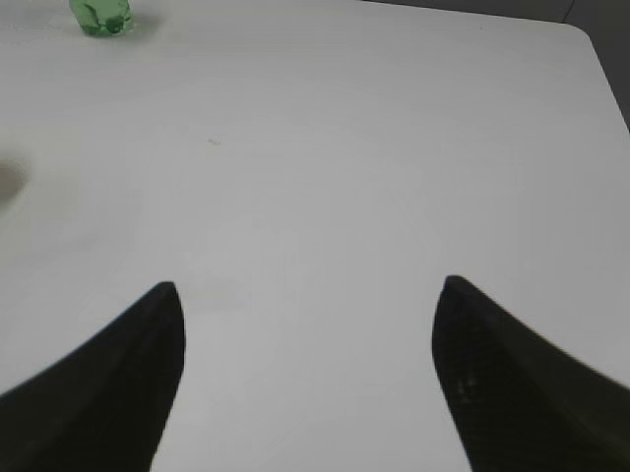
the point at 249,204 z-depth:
40.6 centimetres
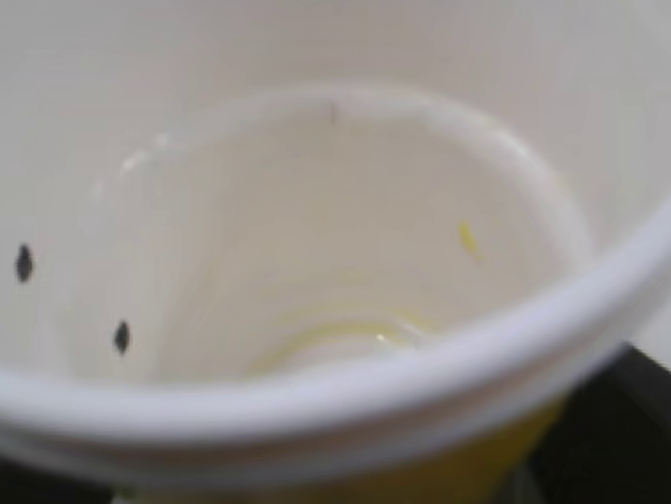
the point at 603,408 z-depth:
8.8 centimetres
